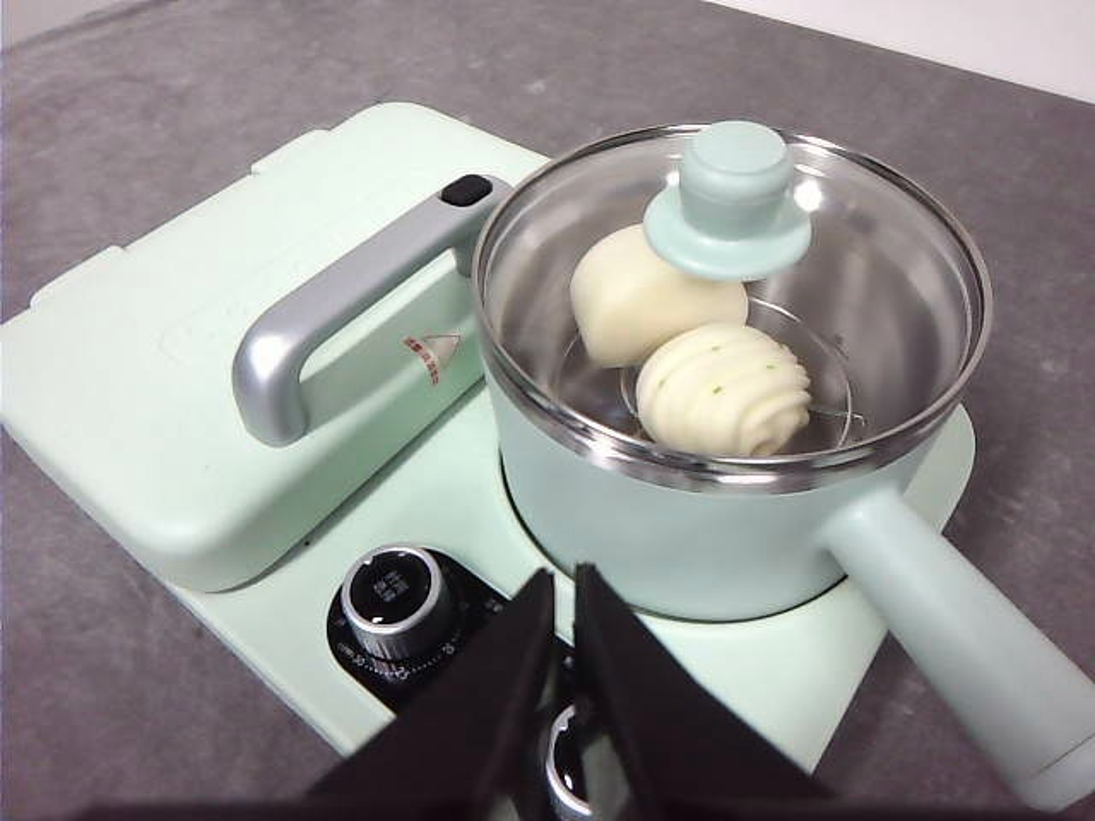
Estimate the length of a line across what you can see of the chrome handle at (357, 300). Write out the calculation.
Physical size: about 13.1 cm
Endpoints: (241, 415), (484, 177)
Apparent size = sqrt((484 - 241)^2 + (415 - 177)^2) = 340 px
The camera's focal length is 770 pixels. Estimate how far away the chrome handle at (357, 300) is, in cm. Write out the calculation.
Depth = focal length * physical size / apparent size = 770 * 13.1 / 340 = 29.7 cm
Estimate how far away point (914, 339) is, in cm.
25.7
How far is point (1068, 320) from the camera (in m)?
0.421
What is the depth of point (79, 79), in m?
0.638
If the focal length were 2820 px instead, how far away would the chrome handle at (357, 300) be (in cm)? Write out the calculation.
Depth = focal length * physical size / apparent size = 2820 * 13.1 / 340 = 108.7 cm
